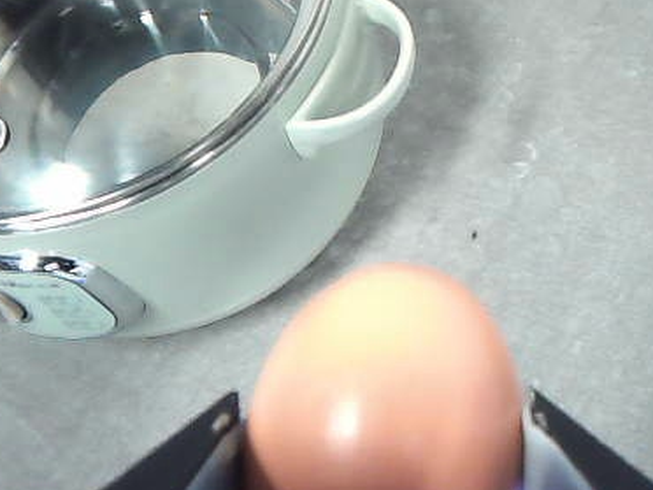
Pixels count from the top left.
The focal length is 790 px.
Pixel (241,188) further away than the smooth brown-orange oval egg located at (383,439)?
yes
